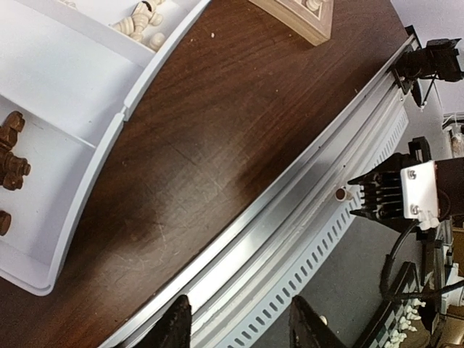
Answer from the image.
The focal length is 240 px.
The cream-white pawn at (158, 39) lies ahead of the gripper tips, along the gripper axis, by 12.5 centimetres.
The arm brings its fingertips to the white plastic two-compartment tray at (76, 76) by translating the gripper 13.0 centimetres to the left, 10.0 centimetres up and 10.8 centimetres forward.
Relative to the jaws, the side-to-side position of the cream-white pawn at (158, 39) is 6.4 centimetres to the left.
